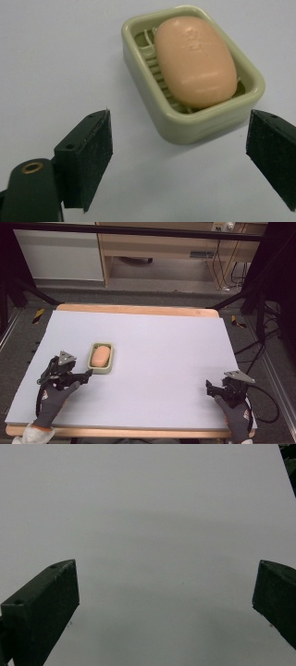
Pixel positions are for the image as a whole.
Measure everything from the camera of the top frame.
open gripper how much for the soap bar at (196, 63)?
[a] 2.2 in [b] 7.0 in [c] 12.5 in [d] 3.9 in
[a]

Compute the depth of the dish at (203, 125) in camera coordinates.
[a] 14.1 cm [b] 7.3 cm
[a]

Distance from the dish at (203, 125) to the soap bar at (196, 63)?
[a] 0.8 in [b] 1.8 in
[b]

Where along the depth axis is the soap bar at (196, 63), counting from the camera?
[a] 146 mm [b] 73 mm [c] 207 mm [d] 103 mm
[a]

